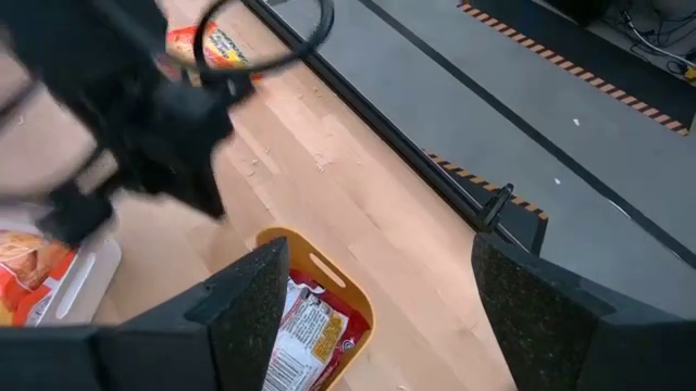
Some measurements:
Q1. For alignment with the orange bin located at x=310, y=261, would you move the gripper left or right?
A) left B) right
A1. A

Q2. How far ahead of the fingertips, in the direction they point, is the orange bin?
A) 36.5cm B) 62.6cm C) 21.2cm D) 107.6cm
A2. C

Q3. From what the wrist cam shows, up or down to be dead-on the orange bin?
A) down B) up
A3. A

